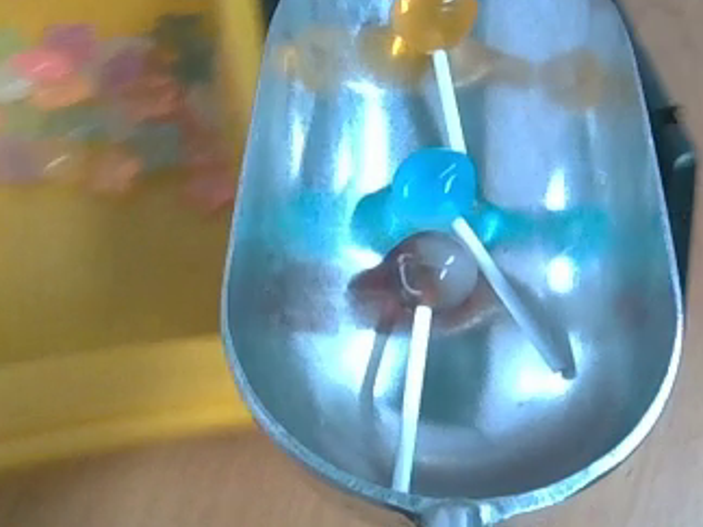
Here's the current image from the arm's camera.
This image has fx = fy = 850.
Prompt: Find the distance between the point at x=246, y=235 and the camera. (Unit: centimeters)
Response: 11.8 cm.

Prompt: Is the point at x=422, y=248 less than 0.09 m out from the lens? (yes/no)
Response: No.

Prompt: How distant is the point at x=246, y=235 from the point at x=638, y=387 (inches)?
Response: 2.2 in.

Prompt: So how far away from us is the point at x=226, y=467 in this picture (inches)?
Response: 10.8 in.

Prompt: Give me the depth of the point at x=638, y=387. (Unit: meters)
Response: 0.103 m.

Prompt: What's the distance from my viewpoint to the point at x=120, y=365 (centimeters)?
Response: 23.6 cm.

